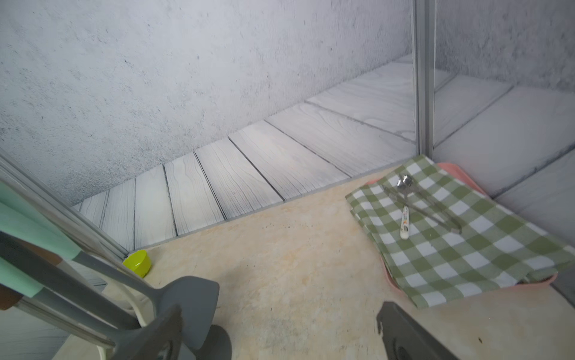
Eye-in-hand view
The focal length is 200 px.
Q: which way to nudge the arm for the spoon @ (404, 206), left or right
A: Hmm, right.
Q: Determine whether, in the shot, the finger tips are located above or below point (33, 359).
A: In the shot, the finger tips are above point (33, 359).
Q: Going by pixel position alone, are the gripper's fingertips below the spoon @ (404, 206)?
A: Yes.
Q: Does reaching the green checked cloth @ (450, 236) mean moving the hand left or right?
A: Hmm, right.
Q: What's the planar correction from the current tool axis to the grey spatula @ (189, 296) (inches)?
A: The in-plane displacement from the gripper axis to the grey spatula @ (189, 296) amounts to 5.9 inches left and 7.5 inches down.
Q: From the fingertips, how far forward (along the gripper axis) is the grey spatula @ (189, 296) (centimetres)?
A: 15.0 centimetres.
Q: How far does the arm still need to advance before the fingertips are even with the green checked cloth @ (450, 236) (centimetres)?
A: Still 22.4 centimetres.
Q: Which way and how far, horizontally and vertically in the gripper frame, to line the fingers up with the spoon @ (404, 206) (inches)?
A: In the end effector's frame, pointing the fingers straight at the spoon @ (404, 206) calls for a shift of 10.0 inches right and 5.1 inches down.
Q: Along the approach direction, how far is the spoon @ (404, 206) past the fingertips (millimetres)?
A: 311 millimetres in the pointing direction.
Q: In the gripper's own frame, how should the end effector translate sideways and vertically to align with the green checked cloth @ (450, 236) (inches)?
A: The gripper should go 11.5 inches right and 5.4 inches down.
